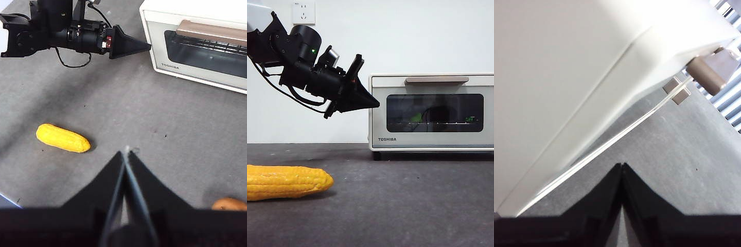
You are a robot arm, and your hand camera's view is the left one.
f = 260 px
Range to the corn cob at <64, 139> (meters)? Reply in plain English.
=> The z-distance from the camera to the corn cob at <64, 139> is 0.552 m.
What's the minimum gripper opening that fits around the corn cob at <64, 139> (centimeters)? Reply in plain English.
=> The corn cob at <64, 139> has a width of 4.1 cm.
